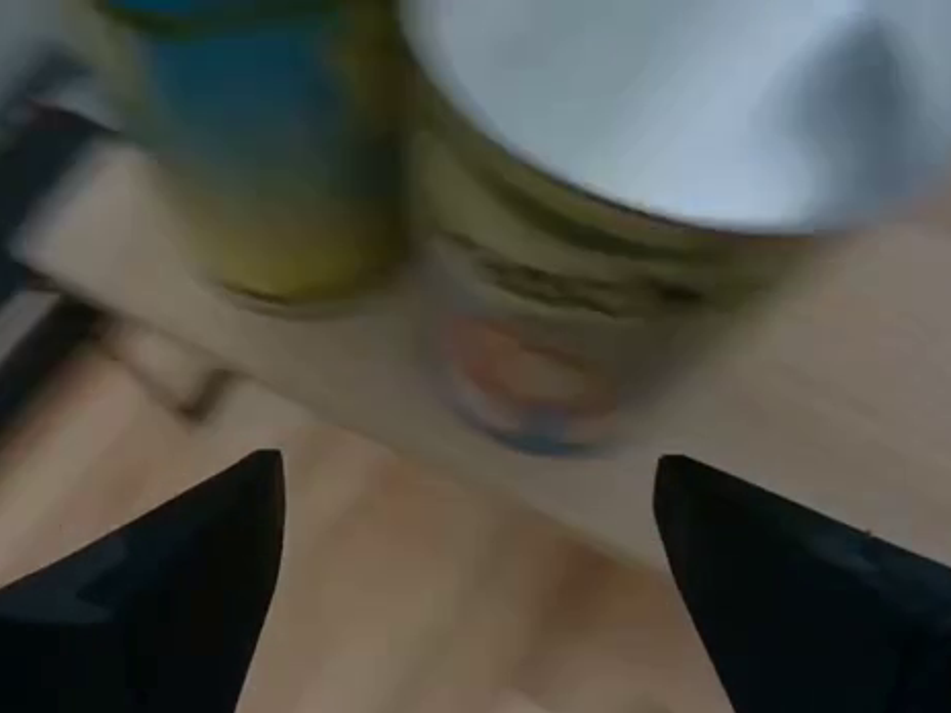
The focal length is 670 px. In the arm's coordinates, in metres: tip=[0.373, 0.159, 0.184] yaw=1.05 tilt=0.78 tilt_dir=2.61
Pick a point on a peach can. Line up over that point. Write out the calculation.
Peach can: at (626, 205)
Where the gripper would land: (446, 607)
Offset right in the picture ≈ 0.012 m
Offset up in the picture ≈ 0.018 m
Picture right, in the arm's axes = (cos(yaw), sin(yaw)) = (cos(1.05), sin(1.05)) = (0.498, 0.867)
Picture up, in the arm's axes = (-sin(yaw), cos(yaw)) = (-0.867, 0.498)
Move = offset right · picture right + offset up · picture up = 0.012 · (0.498, 0.867) + 0.018 · (-0.867, 0.498) = (-0.010, 0.019) m
New position = tip + move = (0.373, 0.159) + (-0.010, 0.019) = (0.363, 0.178) m
Length of the move = √((-0.010)² + 0.019²) = 0.021 m
Lined up before the move (within 0.02 m)? 0.021 ≥ 0.02, so no
